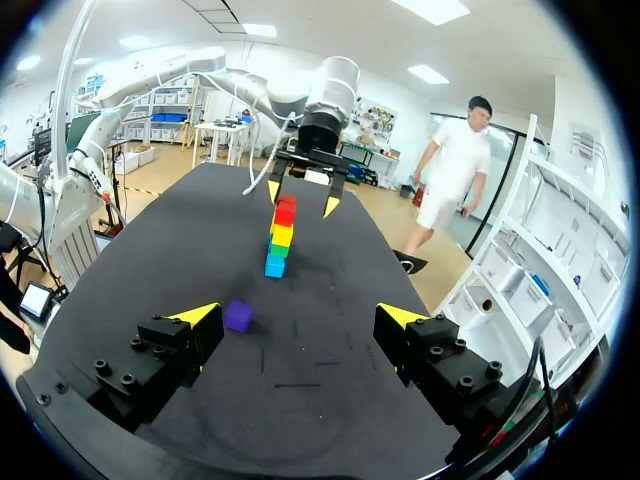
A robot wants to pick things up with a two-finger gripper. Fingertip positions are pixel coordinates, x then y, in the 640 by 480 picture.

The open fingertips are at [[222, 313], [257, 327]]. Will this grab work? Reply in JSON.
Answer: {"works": true}

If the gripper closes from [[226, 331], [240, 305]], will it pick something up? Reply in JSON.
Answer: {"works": true}

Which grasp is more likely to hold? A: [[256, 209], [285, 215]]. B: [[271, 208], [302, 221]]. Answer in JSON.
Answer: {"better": "B", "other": "finger_hits_object"}

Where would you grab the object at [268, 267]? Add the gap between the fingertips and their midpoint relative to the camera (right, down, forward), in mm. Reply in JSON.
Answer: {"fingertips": [[268, 218], [297, 224]], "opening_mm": 50, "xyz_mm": [-40, -20, 357]}

